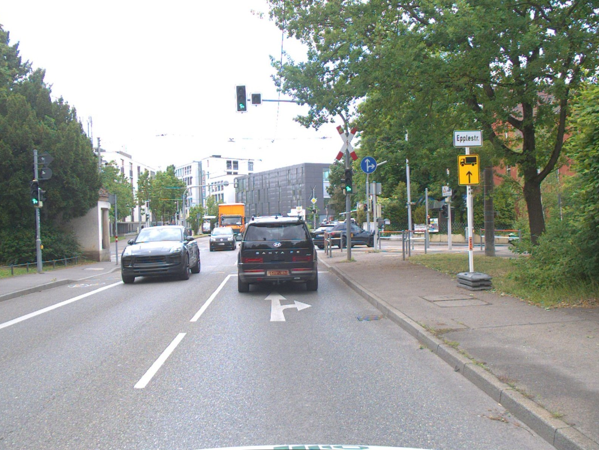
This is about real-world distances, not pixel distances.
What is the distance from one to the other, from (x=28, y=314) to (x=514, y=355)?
9201 millimetres

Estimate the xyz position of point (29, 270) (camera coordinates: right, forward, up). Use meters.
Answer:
(-9.96, 22.11, -1.58)

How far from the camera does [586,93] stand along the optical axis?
8.92 meters

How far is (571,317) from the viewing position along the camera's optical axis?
8.54 metres

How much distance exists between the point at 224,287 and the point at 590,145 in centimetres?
954

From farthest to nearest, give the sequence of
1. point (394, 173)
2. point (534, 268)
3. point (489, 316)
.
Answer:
point (394, 173)
point (534, 268)
point (489, 316)

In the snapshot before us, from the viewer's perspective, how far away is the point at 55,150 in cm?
2474

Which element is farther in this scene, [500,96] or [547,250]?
[500,96]

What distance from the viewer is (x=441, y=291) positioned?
473 inches

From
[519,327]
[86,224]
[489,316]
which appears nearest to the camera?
[519,327]

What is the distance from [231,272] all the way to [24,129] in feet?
41.3

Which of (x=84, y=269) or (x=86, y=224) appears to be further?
(x=86, y=224)

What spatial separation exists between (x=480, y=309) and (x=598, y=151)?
2842 mm

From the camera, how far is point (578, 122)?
344 inches

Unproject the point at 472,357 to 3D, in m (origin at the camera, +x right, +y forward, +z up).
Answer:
(1.85, 6.50, -1.35)

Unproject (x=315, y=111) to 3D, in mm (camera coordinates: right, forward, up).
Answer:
(520, 20198, 3598)

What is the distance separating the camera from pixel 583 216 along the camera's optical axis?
9371 mm

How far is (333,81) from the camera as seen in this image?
719 inches

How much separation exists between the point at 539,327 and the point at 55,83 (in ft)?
105

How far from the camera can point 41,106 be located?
26.4 metres

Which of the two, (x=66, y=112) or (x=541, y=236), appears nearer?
(x=541, y=236)

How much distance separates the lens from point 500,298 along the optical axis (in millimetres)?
10581

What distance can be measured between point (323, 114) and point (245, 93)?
3422 millimetres
